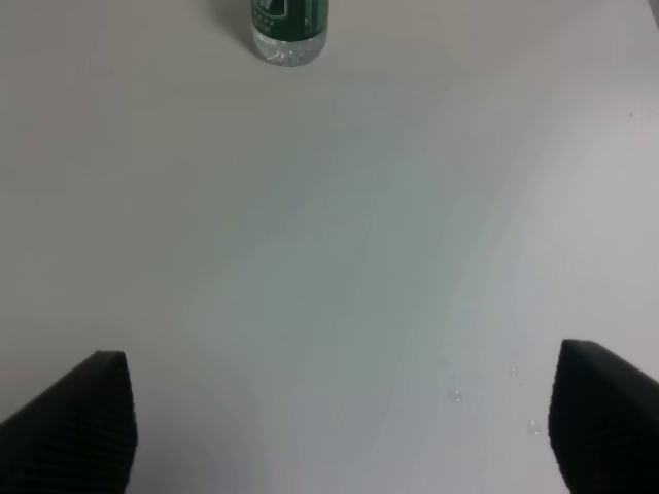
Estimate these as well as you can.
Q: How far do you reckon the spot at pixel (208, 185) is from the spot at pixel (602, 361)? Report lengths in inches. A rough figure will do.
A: 13 in
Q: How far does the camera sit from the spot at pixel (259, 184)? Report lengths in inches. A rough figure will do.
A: 16 in
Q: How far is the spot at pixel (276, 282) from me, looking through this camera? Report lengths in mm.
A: 367 mm
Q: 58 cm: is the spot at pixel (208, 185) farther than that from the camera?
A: No
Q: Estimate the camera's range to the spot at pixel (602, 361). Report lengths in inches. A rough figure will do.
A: 4 in
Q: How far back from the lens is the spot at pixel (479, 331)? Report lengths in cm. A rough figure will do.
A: 35 cm
